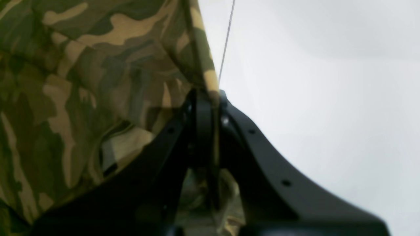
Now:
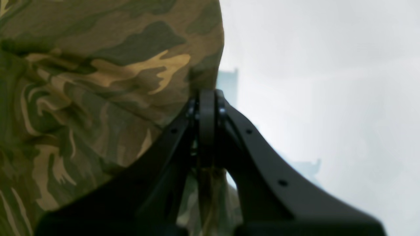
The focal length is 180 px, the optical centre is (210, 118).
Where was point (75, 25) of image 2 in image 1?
out of view
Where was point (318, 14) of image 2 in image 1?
[345, 11]
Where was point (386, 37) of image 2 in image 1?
[385, 39]
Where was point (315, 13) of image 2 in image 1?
[343, 10]
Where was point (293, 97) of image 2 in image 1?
[321, 70]
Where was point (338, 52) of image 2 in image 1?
[354, 42]
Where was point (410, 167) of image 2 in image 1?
[395, 146]
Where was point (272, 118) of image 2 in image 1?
[304, 85]
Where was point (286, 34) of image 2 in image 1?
[323, 20]
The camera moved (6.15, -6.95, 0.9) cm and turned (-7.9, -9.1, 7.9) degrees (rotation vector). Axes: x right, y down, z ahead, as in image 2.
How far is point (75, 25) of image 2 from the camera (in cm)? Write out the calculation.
Match in image 1: out of view, so can't triangulate
Depth ≈ 12.1 cm
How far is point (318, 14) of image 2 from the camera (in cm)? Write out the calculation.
Match in image 1: (345, 11)
Lens distortion: small
Without the rotation = (345, 11) rotated by (7.9, 9.1, -7.9) degrees = (394, -73)
Shift in y = -73 - 14 = -87 px
Pixels from centre = -73 - 118 = -191 px
Depth = (focal length * move down - pixels from centre * move ahead) / shift = (180 * (-6.95) - (-191) * 0.9) / (-87) = (-1251 - (-171.9)) / (-87) = -1079.1 / (-87) = 12.4 cm
